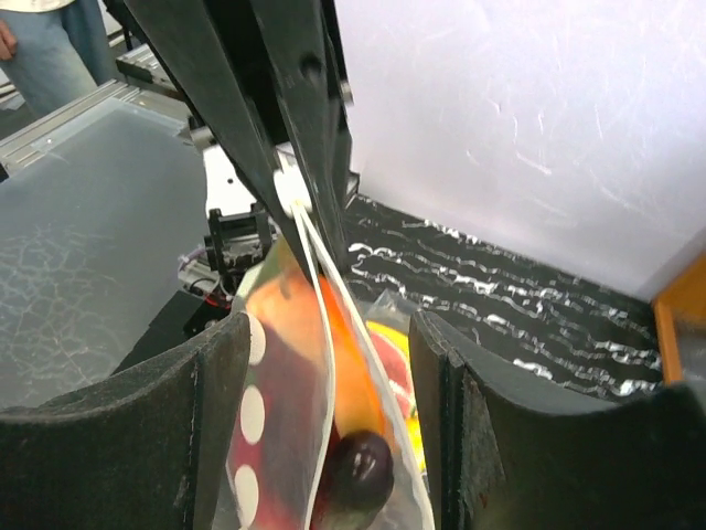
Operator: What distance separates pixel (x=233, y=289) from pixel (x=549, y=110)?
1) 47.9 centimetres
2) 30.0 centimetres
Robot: 1
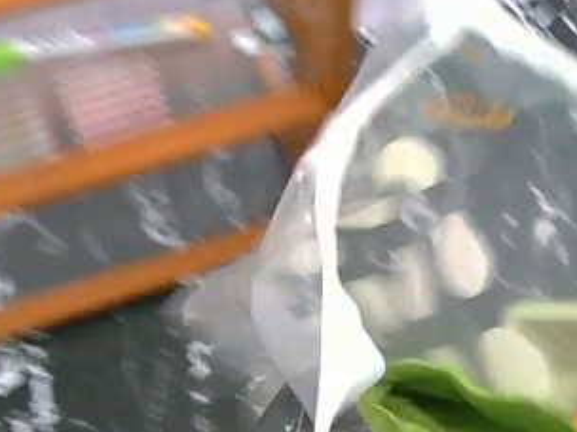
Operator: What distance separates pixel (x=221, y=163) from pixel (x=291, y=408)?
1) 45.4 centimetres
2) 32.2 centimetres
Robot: 1
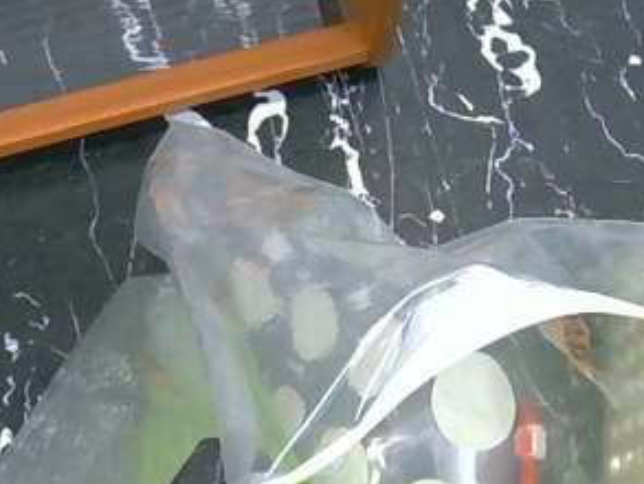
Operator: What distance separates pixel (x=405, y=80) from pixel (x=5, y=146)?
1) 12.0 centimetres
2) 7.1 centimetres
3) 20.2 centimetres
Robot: 3
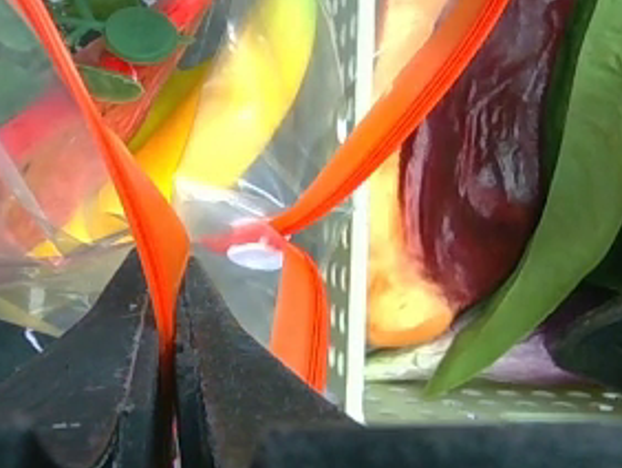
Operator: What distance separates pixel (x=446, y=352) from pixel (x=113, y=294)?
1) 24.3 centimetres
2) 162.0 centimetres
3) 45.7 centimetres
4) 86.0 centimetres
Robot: 1
